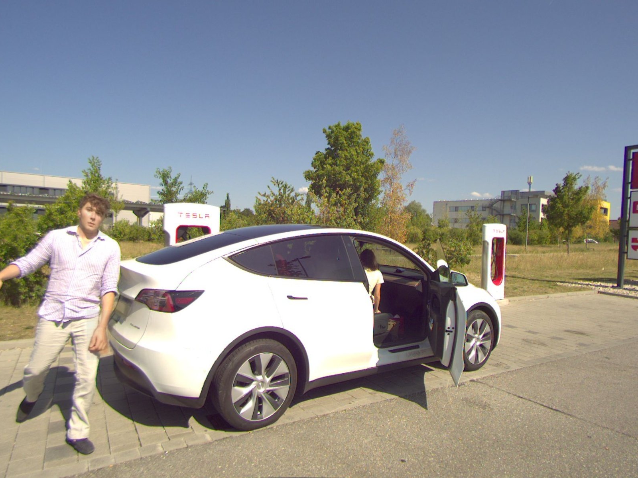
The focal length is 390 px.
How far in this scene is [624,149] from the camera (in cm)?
1297

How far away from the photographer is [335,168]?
13.6 m

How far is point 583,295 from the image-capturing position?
36.0ft

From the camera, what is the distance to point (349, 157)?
46.1ft

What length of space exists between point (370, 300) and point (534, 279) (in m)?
11.6

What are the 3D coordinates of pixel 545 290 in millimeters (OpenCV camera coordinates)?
(6142, 1340, 11044)

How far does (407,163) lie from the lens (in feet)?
102

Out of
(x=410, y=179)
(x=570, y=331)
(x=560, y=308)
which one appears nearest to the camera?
(x=570, y=331)

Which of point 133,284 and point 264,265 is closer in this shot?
point 133,284

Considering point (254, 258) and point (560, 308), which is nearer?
point (254, 258)

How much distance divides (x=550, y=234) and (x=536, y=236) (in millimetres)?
8856

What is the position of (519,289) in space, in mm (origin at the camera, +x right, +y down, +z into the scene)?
(5542, 1347, 11216)

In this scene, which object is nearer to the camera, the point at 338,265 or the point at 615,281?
the point at 338,265

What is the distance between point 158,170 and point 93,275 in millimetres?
4576

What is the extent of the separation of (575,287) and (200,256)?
12123 mm

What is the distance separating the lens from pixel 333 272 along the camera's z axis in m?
3.68

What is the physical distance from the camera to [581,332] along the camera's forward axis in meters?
6.96

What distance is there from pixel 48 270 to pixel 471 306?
183 inches

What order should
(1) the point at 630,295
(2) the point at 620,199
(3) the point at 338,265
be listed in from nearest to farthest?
(3) the point at 338,265, (1) the point at 630,295, (2) the point at 620,199

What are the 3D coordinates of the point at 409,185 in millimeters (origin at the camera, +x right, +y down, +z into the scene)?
(6692, -3822, 29842)

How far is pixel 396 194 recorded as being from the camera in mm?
30298

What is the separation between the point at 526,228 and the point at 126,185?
6419 cm

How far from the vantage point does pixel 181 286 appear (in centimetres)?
288
